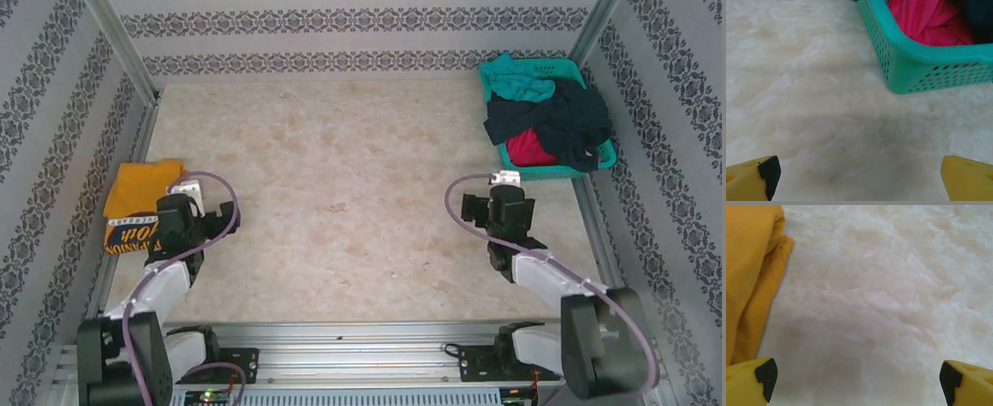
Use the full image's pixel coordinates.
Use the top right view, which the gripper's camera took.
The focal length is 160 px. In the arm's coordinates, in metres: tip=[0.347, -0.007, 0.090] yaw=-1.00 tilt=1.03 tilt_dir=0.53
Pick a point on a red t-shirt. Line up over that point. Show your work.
Red t-shirt: pixel (926, 21)
Spot straight below the gripper: (854, 182)
Offset right in the picture ≈ 0.073 m
Offset up in the picture ≈ 0.150 m
Picture right, in the arm's axes = (cos(yaw), sin(yaw)) = (cos(-1.00), sin(-1.00)) = (0.540, -0.841)
Picture up, in the arm's axes = (-sin(yaw), cos(yaw)) = (0.841, 0.540)
Move = offset right × picture right + offset up × picture up = 0.073 × (0.540, -0.841) + 0.150 × (0.841, 0.540) = (0.166, 0.020) m
New position = tip + move = (0.347, -0.007) + (0.166, 0.020) = (0.513, 0.013) m
Length of the move = √(0.166² + 0.020²) = 0.167 m
Lined up already (within 0.02 m)? 0.167 ≥ 0.02, so no
